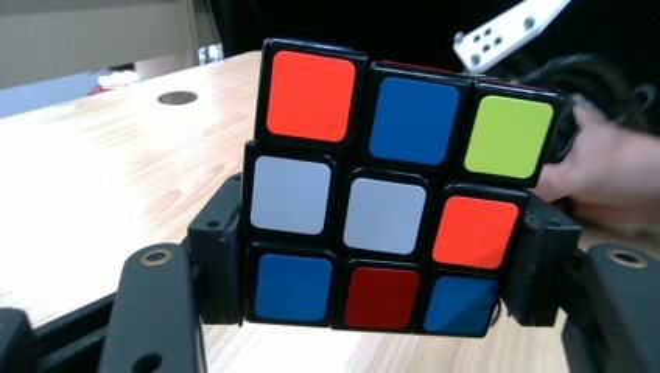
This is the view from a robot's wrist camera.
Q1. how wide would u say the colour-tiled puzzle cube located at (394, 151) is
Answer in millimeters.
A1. Somewhere near 64 millimeters.

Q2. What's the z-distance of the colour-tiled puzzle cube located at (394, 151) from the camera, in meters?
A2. The camera is 0.074 meters from the colour-tiled puzzle cube located at (394, 151).

